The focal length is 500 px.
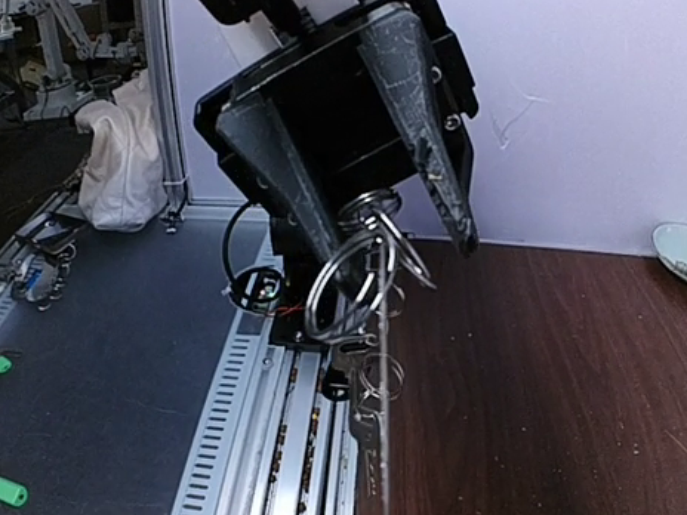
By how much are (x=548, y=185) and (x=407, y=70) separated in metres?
0.68

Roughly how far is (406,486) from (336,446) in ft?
0.25

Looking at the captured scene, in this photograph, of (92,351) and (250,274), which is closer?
(92,351)

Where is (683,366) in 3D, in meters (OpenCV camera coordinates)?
(0.425, 0.132, 0.519)

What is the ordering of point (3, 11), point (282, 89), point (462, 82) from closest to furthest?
point (282, 89), point (462, 82), point (3, 11)

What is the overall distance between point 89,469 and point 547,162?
2.400 ft

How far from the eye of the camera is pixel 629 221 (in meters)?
0.77

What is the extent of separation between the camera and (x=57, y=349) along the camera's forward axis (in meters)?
0.54

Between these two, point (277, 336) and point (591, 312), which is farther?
point (591, 312)

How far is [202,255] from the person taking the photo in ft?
2.27

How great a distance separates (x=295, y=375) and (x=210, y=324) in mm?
130

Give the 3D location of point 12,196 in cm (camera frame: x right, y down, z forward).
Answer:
(-184.8, -36.5, 238.5)

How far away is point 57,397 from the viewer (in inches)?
18.88

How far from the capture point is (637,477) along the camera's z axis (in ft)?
1.32

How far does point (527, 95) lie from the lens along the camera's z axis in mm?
669

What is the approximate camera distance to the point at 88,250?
701 millimetres

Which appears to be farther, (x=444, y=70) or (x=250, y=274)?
(x=250, y=274)

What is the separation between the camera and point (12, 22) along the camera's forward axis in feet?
9.61

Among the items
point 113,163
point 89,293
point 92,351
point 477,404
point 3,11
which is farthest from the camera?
point 3,11

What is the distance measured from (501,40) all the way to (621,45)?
0.18 metres

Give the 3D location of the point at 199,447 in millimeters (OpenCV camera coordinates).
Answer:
(-140, 179, 442)

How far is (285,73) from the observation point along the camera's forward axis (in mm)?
165

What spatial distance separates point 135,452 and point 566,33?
2.417 feet
